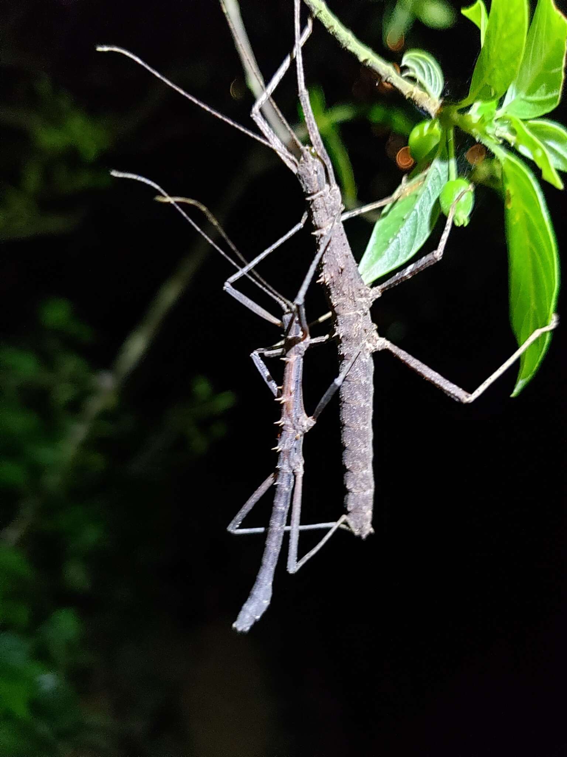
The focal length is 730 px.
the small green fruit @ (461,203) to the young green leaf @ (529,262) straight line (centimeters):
1.6
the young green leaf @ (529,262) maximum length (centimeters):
3.9
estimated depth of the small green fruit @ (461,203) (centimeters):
12.5
